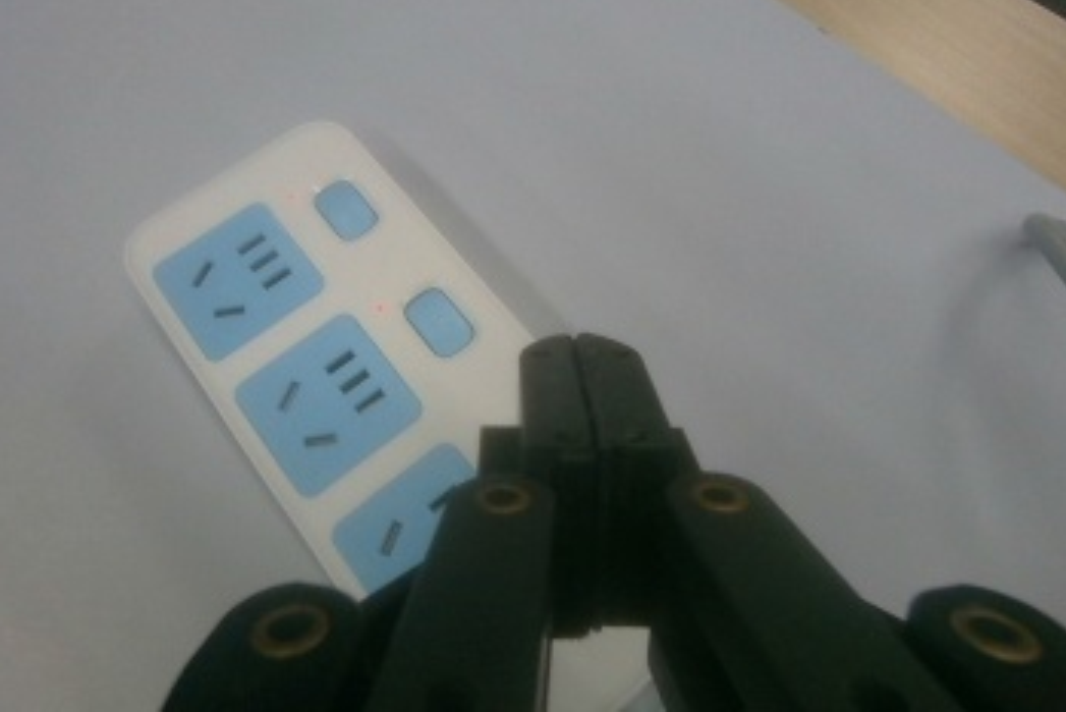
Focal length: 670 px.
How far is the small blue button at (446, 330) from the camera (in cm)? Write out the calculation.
Physical size: about 1.9 cm
Opposite edges: (416, 294), (463, 351)
Size in the image = sqrt((463 - 416)^2 + (351 - 294)^2) = 74 px
Depth = focal length * physical size / size in the image = 670 * 1.9 / 74 = 17.2 cm
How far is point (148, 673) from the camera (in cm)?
16.4
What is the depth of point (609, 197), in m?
0.212
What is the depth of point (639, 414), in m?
0.089
